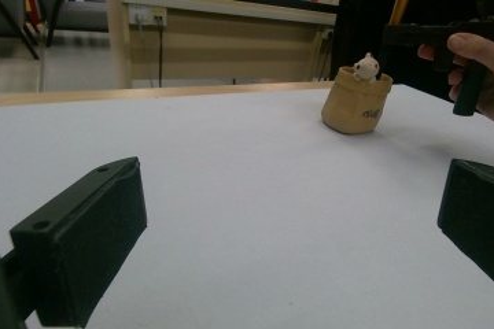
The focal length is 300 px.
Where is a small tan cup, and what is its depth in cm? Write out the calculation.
Position in the image: (356, 99)
Opposite edges: (344, 133), (362, 81)
Size in pixels = sqrt((362 - 344)**2 + (133 - 81)**2) = 55 px
Real size ~ 7.1 cm
Depth = focal length * real size / size in pixels = 300 * 7.1 / 55 = 38.7 cm
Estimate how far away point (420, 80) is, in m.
1.30
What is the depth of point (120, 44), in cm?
152.4
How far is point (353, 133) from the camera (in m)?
0.41
